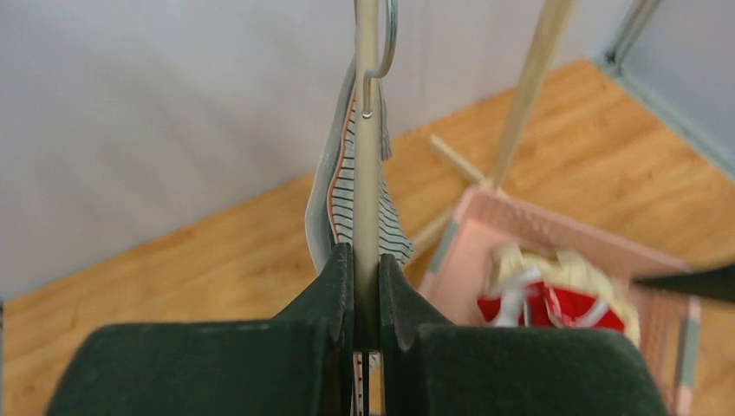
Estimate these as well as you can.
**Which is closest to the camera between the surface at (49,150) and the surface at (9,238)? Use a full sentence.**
Of the surface at (49,150) and the surface at (9,238), nearest the camera position is the surface at (49,150).

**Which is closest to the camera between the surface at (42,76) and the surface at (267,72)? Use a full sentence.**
Of the surface at (42,76) and the surface at (267,72), nearest the camera position is the surface at (42,76).

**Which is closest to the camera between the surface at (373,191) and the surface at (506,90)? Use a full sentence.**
Of the surface at (373,191) and the surface at (506,90), nearest the camera position is the surface at (373,191).

